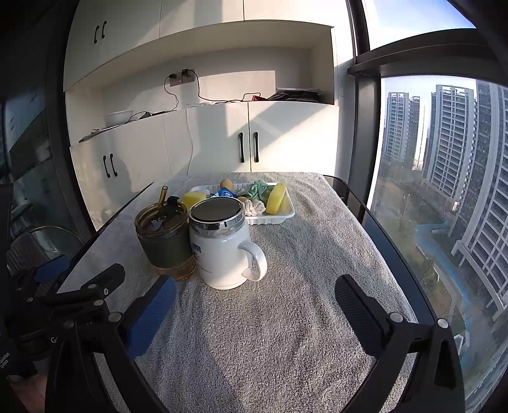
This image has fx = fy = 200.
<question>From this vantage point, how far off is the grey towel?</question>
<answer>0.218 m</answer>
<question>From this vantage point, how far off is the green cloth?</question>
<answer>0.481 m</answer>
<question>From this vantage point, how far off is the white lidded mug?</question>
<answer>0.242 m</answer>
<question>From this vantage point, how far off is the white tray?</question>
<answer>0.406 m</answer>
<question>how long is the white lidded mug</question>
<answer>0.140 m</answer>
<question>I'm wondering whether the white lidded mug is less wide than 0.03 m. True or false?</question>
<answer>false</answer>
